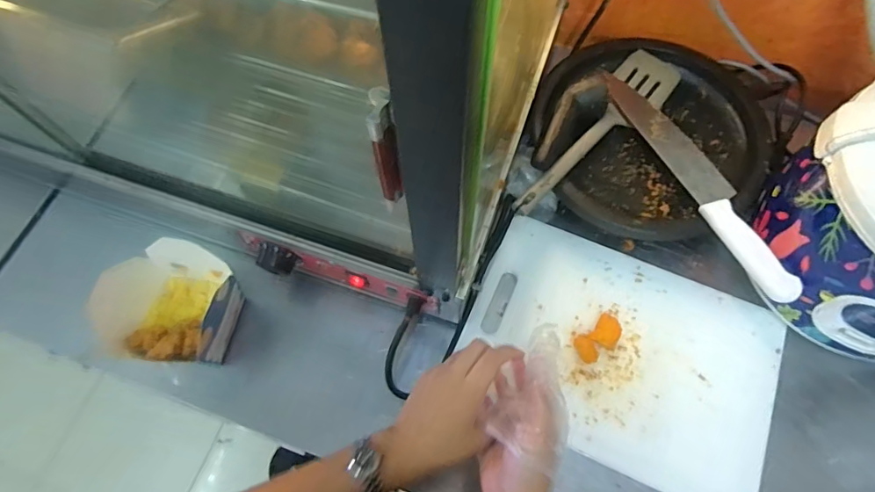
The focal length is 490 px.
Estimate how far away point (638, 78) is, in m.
0.607
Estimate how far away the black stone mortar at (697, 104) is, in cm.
65.2
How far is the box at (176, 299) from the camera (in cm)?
55.5
